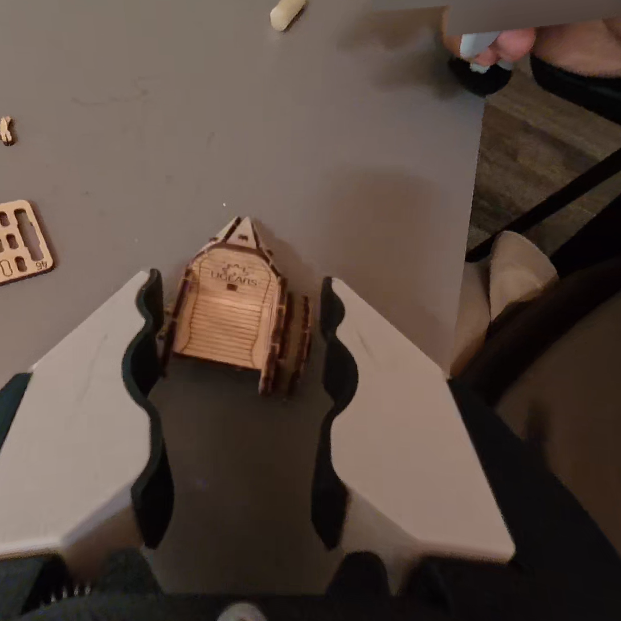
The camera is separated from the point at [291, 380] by 5.6 in.
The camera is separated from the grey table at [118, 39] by 7.6 in.
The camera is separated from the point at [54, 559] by 2.2 in.
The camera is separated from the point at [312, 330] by 7.1 in.
